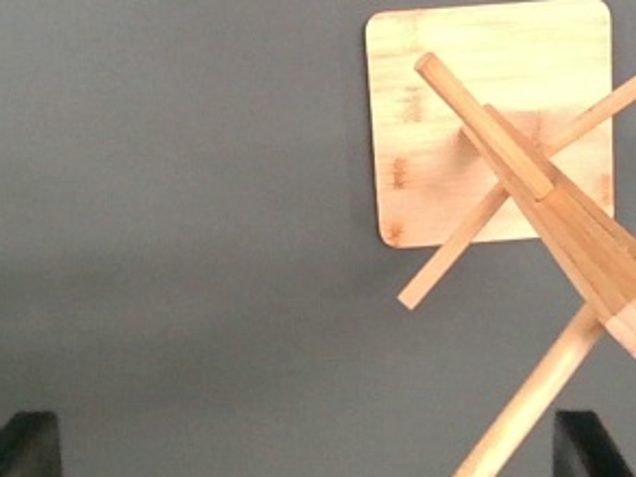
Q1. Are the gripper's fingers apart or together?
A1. The gripper is open, with its fingers wide apart.

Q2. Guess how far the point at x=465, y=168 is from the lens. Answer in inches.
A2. Approx. 22.2 in.

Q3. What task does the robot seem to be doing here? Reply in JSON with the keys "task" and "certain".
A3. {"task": "approaching or moving near a wooden rack with pegs", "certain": false}

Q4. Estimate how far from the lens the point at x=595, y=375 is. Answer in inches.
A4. Approx. 24.3 in.

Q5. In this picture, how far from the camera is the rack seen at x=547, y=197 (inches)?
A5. Approx. 13.3 in.

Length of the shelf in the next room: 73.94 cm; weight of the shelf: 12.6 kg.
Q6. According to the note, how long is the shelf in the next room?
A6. The shelf is 73.94 cm long.

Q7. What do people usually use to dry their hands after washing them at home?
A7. A towel

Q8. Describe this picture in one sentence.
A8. A wooden stand with a square base and several sticks angled off a post is seen on a plain grey surface, with dark gripper tips at the bottom corners.

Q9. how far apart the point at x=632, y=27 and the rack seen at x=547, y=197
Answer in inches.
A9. Approx. 10.5 in.

